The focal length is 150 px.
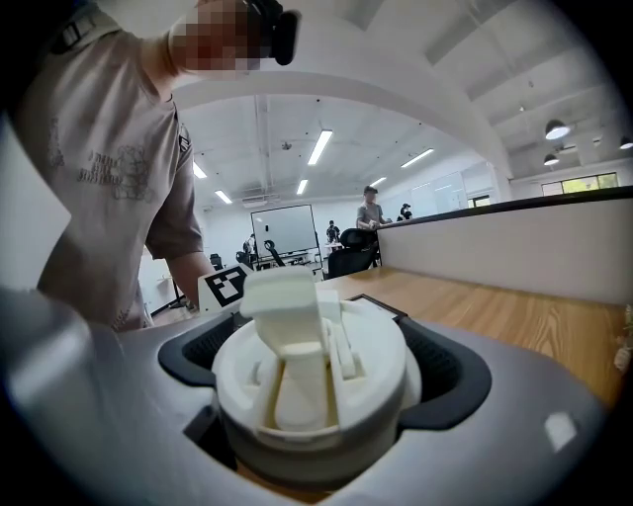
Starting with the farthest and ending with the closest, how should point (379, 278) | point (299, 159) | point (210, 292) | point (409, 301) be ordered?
point (299, 159)
point (379, 278)
point (409, 301)
point (210, 292)

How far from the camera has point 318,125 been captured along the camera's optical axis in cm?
303.0

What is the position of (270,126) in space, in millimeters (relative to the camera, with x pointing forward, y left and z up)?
(2747, 1020, 2746)

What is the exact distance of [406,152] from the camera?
14.365 ft

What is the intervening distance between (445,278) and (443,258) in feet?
0.271

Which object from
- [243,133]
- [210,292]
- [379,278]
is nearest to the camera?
[210,292]

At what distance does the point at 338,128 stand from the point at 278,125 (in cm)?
153.7

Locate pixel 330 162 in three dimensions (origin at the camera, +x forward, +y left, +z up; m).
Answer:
(4.961, -0.541, 3.077)

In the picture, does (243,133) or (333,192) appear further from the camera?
(333,192)

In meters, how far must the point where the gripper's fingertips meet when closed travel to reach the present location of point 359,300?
0.434

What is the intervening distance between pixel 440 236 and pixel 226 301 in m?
0.723

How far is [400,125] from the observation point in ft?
10.076

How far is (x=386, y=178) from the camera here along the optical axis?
592.4 cm

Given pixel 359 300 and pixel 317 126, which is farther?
pixel 317 126

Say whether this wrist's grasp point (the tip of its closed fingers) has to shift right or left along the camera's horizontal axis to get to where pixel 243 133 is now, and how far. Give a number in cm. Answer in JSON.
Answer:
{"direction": "left", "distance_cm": 158.9}

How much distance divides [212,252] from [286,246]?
4.514 metres

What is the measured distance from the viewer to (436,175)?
4.009m

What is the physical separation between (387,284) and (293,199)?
19.720ft

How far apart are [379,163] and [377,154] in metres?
0.797

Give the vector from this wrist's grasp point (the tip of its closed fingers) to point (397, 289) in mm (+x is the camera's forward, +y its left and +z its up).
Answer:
(424, -324, -109)

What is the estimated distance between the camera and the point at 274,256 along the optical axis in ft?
7.976

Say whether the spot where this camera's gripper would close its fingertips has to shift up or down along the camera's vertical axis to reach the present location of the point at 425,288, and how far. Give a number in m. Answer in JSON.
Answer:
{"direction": "down", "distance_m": 0.097}

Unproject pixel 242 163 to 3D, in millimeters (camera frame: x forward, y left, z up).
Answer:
(3786, 2133, 2463)

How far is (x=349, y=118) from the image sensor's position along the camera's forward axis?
2862mm

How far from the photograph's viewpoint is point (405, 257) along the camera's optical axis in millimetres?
738

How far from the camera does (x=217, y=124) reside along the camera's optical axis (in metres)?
2.142
